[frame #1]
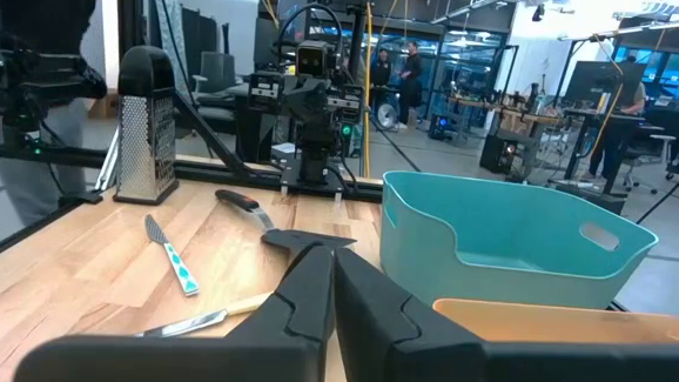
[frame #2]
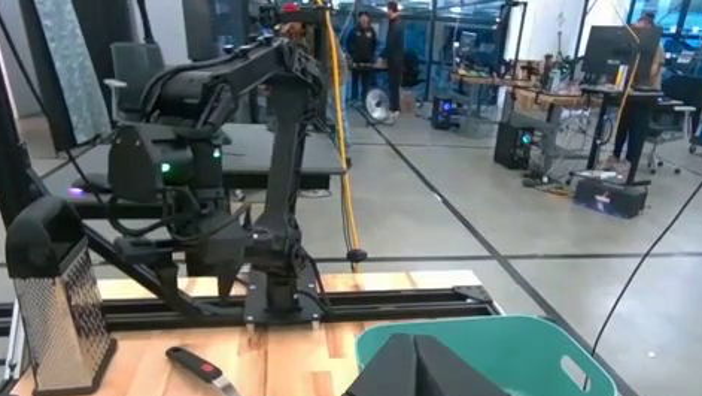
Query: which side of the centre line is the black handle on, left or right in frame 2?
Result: Left
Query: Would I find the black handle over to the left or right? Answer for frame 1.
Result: Left
